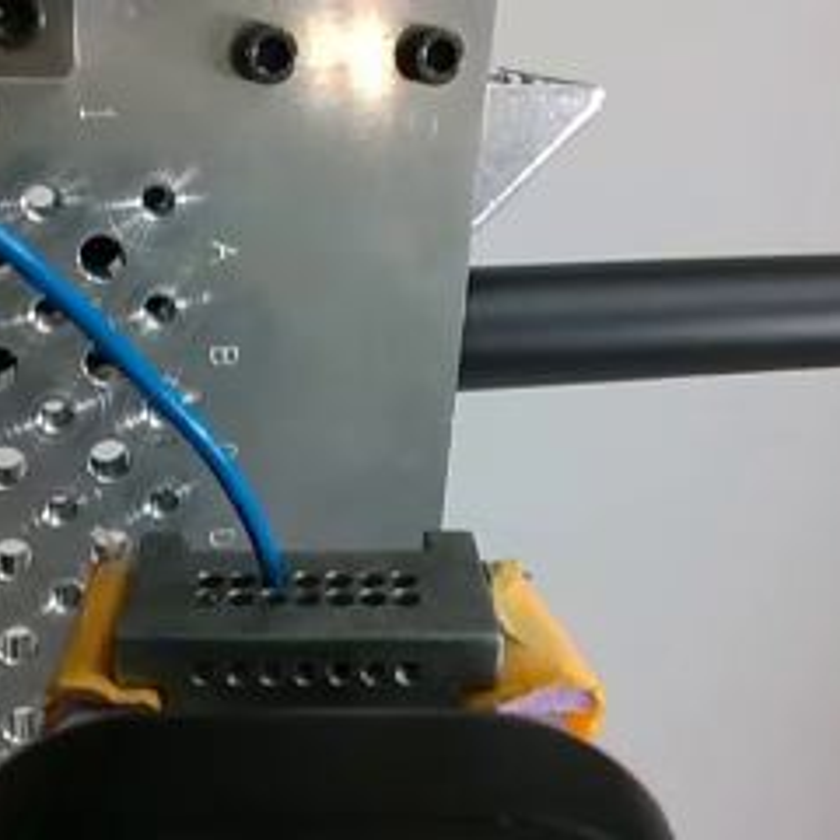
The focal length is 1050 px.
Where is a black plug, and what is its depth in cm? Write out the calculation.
Location: (313, 607)
Edge pixels: (117, 619), (495, 619)
Apparent span = 495 - 117 = 378 px
Real span ≈ 4.0 cm
Distance = focal length * real span / apparent span = 1050 * 4.0 / 378 = 11.1 cm
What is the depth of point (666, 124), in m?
0.264
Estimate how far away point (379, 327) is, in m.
0.208
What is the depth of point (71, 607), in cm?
21.8
